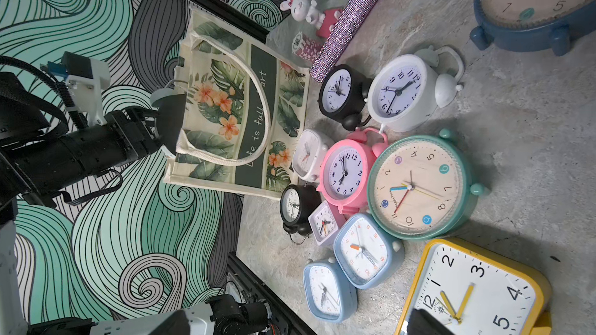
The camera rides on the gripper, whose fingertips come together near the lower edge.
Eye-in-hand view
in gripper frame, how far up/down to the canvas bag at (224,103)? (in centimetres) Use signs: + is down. -4.8
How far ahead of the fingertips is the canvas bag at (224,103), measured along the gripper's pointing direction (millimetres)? 367
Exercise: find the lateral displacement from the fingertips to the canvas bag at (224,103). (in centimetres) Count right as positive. -13.0
